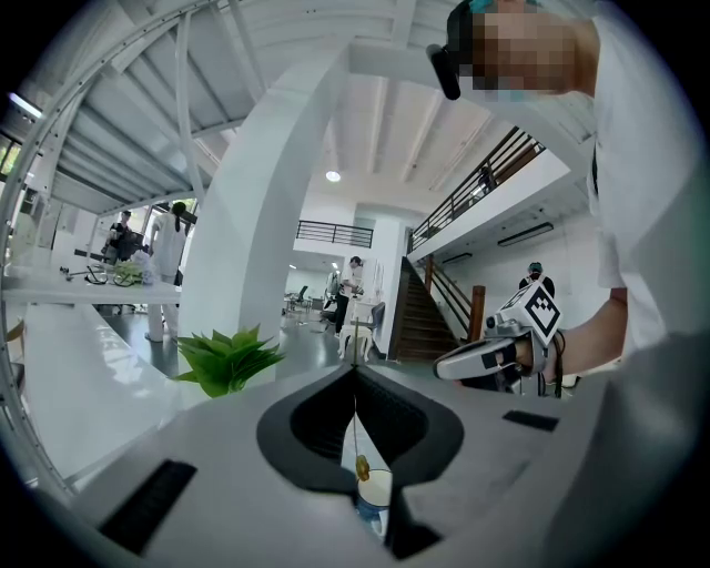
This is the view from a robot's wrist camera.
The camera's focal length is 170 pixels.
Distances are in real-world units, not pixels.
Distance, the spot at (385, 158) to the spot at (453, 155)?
2.17 metres
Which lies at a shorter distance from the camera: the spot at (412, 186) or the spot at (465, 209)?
the spot at (465, 209)
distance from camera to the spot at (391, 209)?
5.99 metres
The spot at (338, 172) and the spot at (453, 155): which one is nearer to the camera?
the spot at (453, 155)
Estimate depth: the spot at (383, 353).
2.35 metres
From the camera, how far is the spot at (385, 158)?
4.81 metres
